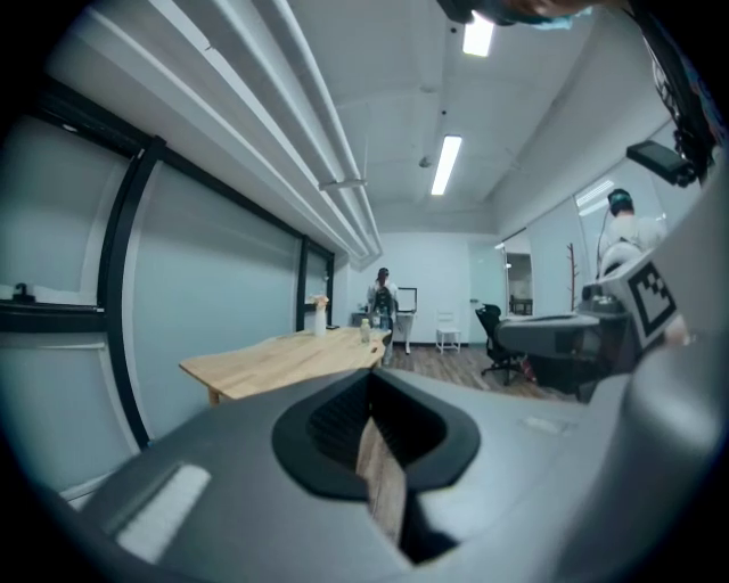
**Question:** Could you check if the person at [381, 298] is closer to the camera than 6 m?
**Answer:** yep

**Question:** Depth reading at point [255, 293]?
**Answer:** 1.36 m

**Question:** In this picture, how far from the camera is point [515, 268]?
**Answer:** 3.08 m

